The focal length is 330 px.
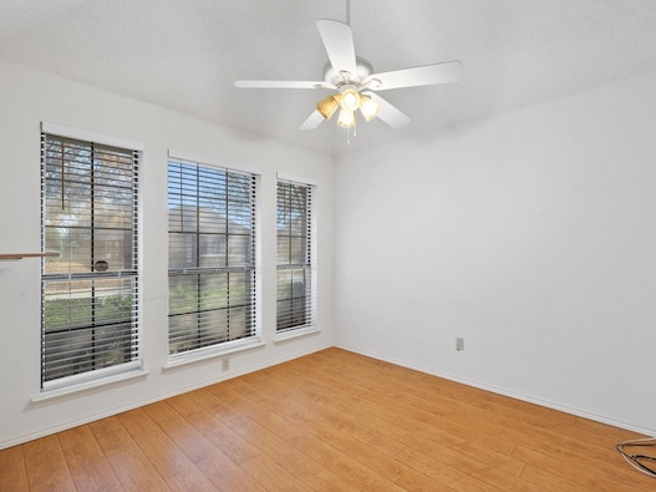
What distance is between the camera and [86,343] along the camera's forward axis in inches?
107

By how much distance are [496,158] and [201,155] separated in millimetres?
2827

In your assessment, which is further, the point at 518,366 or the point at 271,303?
the point at 271,303

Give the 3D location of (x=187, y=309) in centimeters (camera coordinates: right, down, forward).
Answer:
(-135, 62, 326)

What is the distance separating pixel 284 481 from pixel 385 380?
164cm

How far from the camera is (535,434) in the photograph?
2263 mm

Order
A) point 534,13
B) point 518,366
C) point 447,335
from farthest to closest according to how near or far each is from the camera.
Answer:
point 447,335
point 518,366
point 534,13

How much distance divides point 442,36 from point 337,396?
297cm

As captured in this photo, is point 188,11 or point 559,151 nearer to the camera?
point 188,11

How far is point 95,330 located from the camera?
9.03 feet

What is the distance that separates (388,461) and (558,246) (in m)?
2.15

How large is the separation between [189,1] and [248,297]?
2.65 metres

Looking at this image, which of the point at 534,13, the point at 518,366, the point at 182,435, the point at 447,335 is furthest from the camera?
the point at 447,335

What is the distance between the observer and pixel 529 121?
2.81 metres

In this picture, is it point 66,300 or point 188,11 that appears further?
point 66,300

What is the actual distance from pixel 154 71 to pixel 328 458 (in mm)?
3006

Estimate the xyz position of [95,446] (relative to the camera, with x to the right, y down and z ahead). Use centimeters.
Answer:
(-155, 135, 229)

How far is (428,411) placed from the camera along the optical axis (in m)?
2.63

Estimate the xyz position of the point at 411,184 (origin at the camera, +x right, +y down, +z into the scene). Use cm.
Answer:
(96, -69, 367)

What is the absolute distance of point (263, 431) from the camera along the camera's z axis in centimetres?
241

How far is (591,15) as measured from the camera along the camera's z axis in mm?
1916

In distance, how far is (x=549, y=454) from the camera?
203 cm

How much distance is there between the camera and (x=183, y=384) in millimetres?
3120
